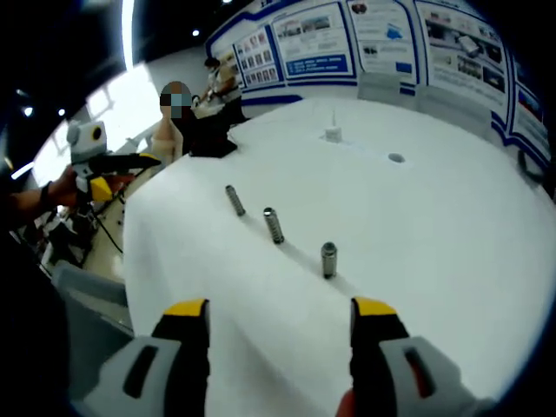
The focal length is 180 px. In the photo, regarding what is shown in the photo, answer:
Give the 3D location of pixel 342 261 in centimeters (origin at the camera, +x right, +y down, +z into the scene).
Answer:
(7.4, 5.6, 20.6)

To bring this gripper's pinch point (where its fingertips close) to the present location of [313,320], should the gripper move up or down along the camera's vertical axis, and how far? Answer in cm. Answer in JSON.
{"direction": "down", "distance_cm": 4.7}

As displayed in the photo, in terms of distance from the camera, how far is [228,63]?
271.4 centimetres

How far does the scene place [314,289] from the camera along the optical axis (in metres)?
0.190

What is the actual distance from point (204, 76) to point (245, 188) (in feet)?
15.252

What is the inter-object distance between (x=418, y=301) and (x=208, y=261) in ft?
0.923

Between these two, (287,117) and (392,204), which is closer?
(392,204)

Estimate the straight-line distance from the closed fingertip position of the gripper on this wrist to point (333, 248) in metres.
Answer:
0.063

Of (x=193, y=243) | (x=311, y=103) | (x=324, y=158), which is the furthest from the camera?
(x=311, y=103)

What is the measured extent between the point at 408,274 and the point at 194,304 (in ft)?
0.713

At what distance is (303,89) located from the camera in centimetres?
215.4

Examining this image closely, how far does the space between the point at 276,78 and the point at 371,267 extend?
3.101 m

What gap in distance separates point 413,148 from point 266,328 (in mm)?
489

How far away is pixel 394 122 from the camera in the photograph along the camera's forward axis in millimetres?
486

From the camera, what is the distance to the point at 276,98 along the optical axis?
8.665 feet

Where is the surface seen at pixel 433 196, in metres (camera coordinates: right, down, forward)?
(0.266, -0.033, 0.236)

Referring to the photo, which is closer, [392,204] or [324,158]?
[392,204]

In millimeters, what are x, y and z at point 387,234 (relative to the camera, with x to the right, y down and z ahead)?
(143, 26, 215)

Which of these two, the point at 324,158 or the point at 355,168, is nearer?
the point at 355,168

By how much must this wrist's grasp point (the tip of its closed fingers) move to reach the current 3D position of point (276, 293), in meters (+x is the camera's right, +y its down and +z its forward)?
(-0.009, 0.028, 0.071)

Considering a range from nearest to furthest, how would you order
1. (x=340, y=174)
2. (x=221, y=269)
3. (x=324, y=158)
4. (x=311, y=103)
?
(x=221, y=269) < (x=340, y=174) < (x=324, y=158) < (x=311, y=103)

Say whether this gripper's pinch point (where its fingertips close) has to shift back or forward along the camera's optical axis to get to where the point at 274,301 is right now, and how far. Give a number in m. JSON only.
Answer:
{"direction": "forward", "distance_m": 0.064}

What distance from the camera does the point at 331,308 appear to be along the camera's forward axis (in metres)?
0.170

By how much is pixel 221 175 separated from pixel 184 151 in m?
0.648

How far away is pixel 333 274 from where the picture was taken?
0.193 meters

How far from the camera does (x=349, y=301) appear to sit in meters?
0.170

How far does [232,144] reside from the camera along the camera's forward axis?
52.4cm
